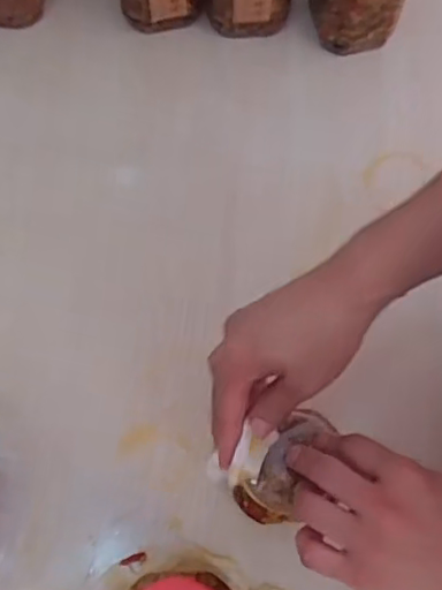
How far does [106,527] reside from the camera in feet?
1.78

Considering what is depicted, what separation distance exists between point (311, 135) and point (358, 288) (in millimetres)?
482

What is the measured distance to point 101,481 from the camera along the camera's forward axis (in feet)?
1.81

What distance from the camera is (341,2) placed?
0.64 meters

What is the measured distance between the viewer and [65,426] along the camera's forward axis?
55.8 centimetres

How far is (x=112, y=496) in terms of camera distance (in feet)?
1.81

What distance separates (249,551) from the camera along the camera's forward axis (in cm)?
55.2

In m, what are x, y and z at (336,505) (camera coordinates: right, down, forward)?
(0.067, 0.122, 0.395)

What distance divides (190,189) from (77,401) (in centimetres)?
27.7

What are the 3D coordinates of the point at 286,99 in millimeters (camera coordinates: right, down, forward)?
(72, -209, 806)

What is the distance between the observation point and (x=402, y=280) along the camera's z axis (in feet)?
1.25

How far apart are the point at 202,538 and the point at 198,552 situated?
15 millimetres

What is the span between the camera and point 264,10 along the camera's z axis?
673 mm

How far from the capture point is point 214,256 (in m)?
0.76

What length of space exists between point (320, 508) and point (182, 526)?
0.632ft

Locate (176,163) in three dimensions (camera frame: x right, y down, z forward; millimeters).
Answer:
(-44, -130, 748)
